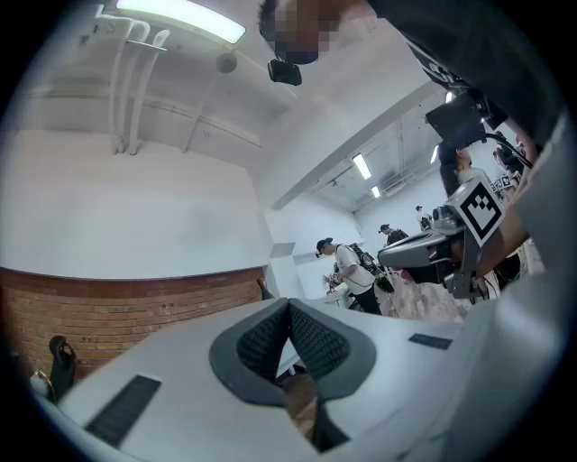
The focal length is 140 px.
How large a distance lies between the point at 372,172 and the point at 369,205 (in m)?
1.851

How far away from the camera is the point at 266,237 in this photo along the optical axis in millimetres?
1654

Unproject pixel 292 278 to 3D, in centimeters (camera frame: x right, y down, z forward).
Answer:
(5.4, 66.7, 168.5)

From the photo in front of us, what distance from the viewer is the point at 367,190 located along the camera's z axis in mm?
4518

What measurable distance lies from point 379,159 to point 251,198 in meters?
3.728

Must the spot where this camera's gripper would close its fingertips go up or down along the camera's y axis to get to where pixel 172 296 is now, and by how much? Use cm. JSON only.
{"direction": "down", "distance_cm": 53.9}

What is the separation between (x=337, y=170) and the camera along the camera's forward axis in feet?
10.206

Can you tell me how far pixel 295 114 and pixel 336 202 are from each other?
3.629 metres

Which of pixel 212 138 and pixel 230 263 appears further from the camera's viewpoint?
pixel 212 138

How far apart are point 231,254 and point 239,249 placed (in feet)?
0.374

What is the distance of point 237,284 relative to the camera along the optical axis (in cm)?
135.3

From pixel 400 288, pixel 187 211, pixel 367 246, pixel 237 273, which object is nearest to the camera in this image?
pixel 187 211

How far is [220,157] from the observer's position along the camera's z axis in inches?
72.95

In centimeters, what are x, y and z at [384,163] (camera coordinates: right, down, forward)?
(298.0, -195.7, 347.1)

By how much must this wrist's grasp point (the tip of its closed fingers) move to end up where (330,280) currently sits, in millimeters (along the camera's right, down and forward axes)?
(807, 983, 2356)

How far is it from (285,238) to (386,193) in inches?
203.84

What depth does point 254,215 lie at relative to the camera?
1.861 m

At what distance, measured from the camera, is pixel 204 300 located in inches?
41.07

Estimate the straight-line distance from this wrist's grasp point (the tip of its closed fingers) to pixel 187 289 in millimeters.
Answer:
1364

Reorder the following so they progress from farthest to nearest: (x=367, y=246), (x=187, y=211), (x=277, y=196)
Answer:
(x=367, y=246), (x=277, y=196), (x=187, y=211)

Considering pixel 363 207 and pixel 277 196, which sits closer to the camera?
pixel 277 196

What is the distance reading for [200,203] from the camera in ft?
4.402

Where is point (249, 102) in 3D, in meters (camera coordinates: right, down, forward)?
(-0.516, -1.646, 1.382)

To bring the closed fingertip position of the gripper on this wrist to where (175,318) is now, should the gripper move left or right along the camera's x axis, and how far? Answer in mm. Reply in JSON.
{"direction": "left", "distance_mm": 939}

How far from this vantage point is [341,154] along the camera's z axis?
1262 millimetres

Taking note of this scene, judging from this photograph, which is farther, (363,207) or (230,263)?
(363,207)

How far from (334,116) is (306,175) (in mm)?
711
